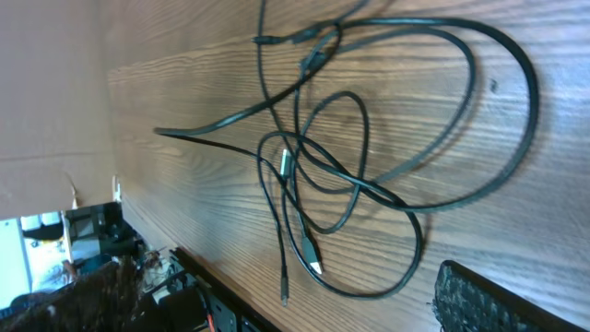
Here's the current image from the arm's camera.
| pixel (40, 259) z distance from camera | 313 cm. |
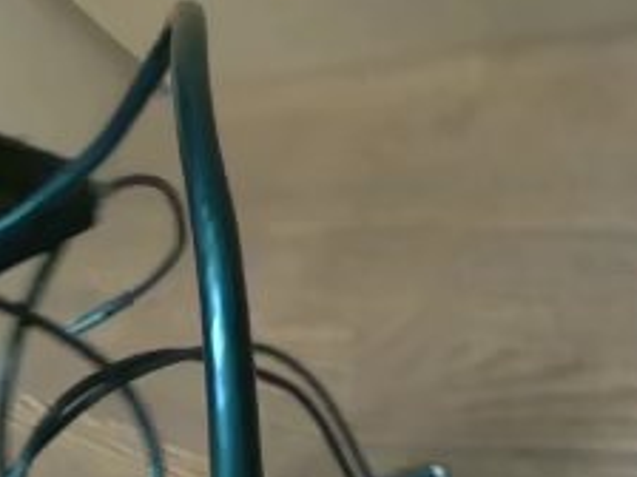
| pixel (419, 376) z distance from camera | 63 cm. |
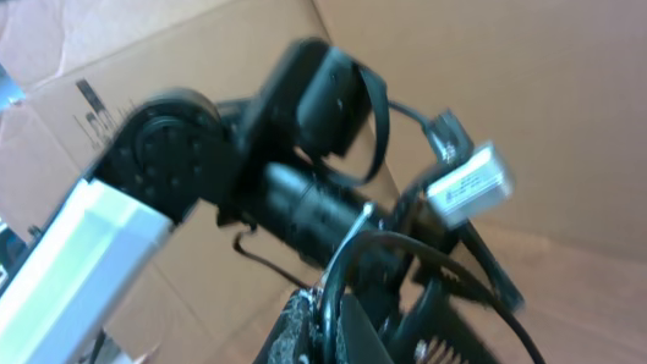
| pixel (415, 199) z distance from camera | 24 cm. |
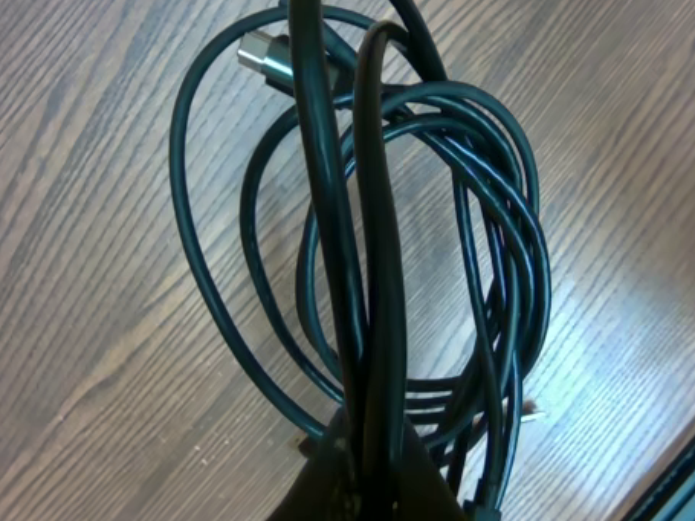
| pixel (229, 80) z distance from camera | 31 cm. |
